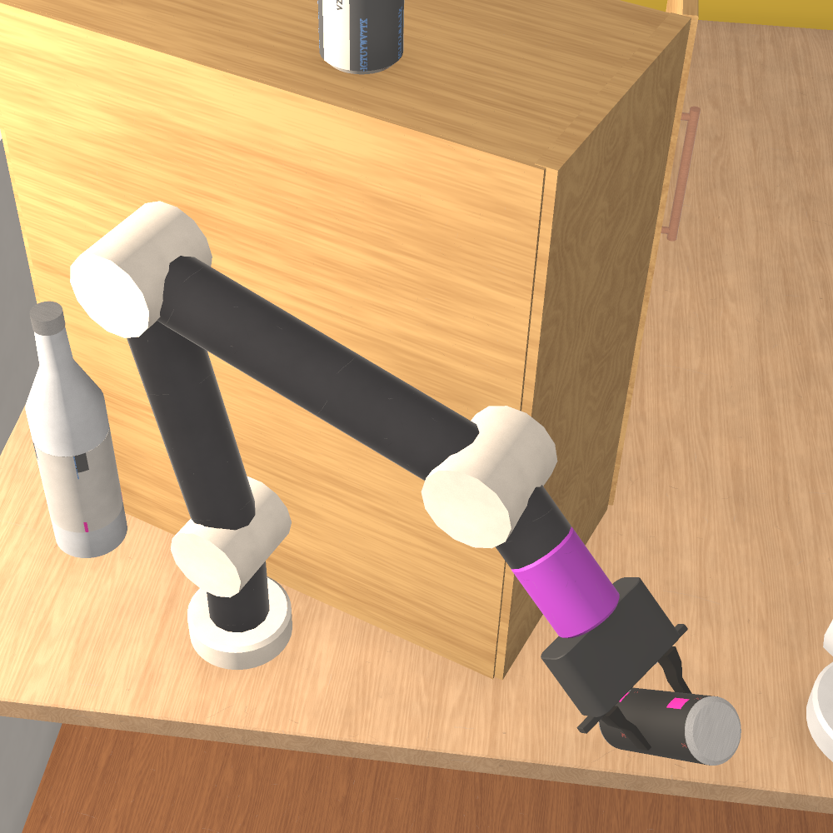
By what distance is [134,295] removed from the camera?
3.473 ft

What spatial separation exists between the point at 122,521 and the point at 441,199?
0.61 metres

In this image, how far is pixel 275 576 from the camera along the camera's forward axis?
1.42m

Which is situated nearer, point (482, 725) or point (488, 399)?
point (488, 399)

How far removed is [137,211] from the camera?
43.52 inches

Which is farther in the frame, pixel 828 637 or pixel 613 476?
pixel 613 476

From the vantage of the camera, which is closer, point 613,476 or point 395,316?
point 395,316

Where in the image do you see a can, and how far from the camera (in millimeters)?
[679,725], 1061 millimeters

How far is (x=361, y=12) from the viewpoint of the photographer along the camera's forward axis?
0.99 m

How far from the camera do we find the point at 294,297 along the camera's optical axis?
3.749ft

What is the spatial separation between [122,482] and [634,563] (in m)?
0.55

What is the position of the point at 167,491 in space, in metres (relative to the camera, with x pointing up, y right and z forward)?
(-0.077, -0.258, 1.418)

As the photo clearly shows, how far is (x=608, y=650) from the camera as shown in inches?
42.70

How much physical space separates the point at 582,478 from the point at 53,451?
1.699 feet

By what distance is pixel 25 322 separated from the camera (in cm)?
195.7

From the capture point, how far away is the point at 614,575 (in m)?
1.44

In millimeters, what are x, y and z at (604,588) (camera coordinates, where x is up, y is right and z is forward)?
(-136, 149, 1080)

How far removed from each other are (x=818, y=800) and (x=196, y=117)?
0.82 m
